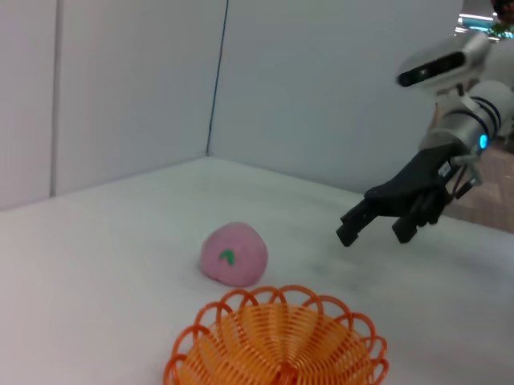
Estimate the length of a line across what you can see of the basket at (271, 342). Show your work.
Actual size: about 12.5 cm
Opposite edges: (179, 335), (376, 335)
Apparent size = 376 - 179 = 197 px
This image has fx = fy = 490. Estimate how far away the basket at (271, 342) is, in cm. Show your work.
Distance = focal length * actual size / apparent size = 490 * 12.5 / 197 = 31.1 cm
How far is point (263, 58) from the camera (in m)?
0.800
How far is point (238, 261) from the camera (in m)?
0.430
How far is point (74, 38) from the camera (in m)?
0.543
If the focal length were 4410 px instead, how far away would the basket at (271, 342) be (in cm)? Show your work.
Distance = focal length * actual size / apparent size = 4410 * 12.5 / 197 = 279.8 cm
